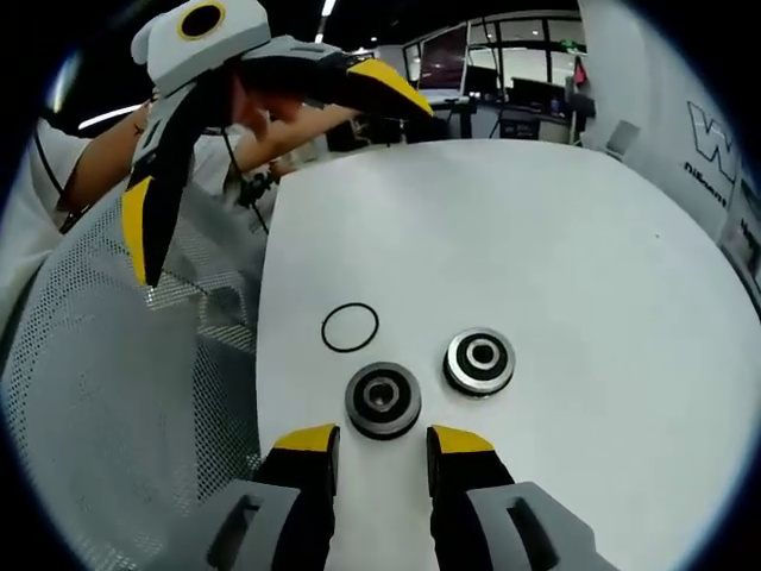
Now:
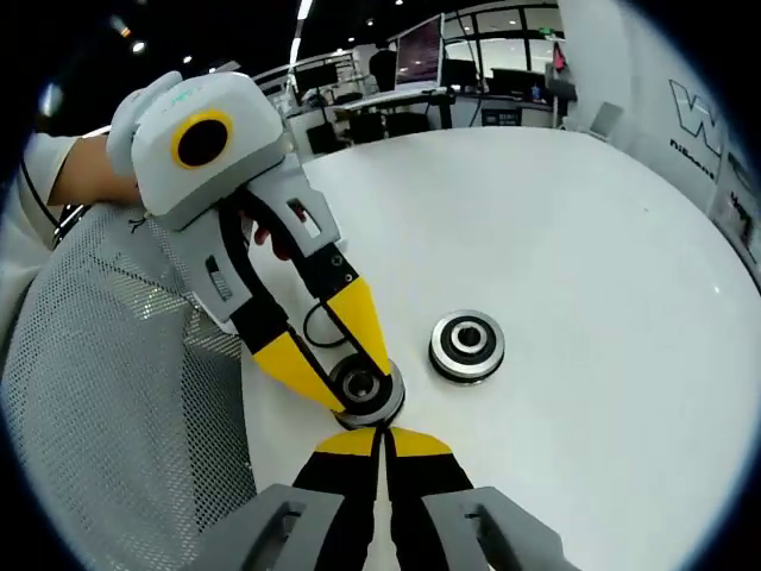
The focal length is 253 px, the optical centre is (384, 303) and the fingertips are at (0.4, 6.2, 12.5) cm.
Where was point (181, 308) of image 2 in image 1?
[195, 298]
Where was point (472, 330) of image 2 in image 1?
[486, 347]
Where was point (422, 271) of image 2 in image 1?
[439, 286]
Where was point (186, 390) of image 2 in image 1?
[198, 382]
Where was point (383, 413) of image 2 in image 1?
[401, 422]
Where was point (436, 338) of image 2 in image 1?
[452, 353]
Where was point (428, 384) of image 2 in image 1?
[442, 397]
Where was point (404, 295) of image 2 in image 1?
[421, 308]
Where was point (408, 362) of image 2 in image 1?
[423, 375]
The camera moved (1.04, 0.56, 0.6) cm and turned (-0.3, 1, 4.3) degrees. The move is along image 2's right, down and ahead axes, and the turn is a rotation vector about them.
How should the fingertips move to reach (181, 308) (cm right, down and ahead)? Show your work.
Match in image 1: (195, 298)
Lens distortion: too large to triangulate
Estimated depth: about 18.2 cm
Right of the camera: about -19.2 cm
Down from the camera: about 0.5 cm
From the fingertips = (right, down, depth) - fingertips = (-19.2, 0.5, 18.2) - (0.4, 6.2, 12.5) = (-19.6, -5.7, 5.7) cm
Between the fingers? no
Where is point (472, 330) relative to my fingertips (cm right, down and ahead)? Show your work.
Match in image 1: (486, 347)
Lens distortion: too large to triangulate
Estimated depth: about 13.1 cm
Right of the camera: about 4.8 cm
Down from the camera: about 1.4 cm
From the fingertips = (right, down, depth) - fingertips = (4.8, 1.4, 13.1) - (0.4, 6.2, 12.5) = (4.4, -4.8, 0.6) cm
Between the fingers? no
